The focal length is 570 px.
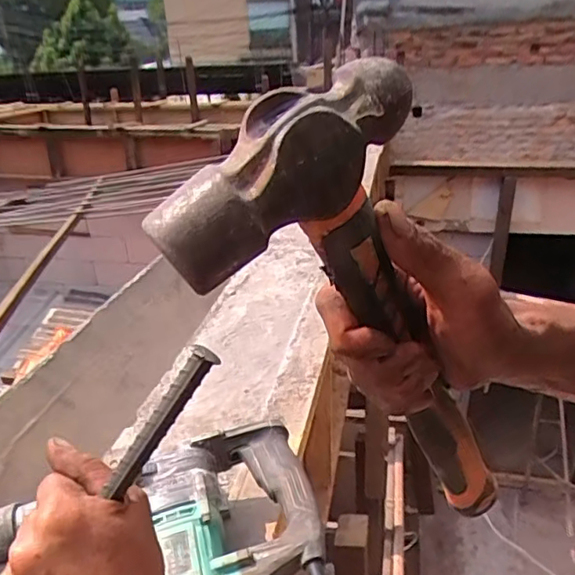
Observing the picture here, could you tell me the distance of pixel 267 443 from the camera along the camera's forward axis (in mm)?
656

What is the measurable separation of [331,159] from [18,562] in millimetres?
256

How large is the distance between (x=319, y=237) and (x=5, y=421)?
36.54 inches

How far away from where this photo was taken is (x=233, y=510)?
689mm

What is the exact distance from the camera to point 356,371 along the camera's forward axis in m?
0.289

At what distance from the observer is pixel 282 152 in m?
0.203

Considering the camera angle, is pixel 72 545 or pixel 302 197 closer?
pixel 302 197

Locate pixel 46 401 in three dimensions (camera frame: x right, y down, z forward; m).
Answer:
(-0.450, 0.213, 1.063)

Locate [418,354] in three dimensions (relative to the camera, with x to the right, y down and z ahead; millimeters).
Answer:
(68, 35, 296)

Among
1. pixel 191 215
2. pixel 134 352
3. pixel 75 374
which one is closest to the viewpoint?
pixel 191 215

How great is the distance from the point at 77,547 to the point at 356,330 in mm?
185

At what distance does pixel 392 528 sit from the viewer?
94.68 inches

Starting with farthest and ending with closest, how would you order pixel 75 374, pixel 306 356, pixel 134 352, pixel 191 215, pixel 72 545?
pixel 134 352 → pixel 75 374 → pixel 306 356 → pixel 72 545 → pixel 191 215

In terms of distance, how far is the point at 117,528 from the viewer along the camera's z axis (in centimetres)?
31.2

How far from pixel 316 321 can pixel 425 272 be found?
2.615 ft

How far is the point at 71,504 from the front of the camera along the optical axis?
309 mm

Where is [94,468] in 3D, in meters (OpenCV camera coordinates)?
(-0.116, 0.108, 0.341)

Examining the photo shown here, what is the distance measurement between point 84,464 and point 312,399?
56.9 centimetres

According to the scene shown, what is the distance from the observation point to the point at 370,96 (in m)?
0.217

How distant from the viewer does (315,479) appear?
119.1 centimetres

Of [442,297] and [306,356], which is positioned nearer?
[442,297]

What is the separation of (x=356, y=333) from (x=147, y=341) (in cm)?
114.5

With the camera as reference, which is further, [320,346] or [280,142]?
[320,346]
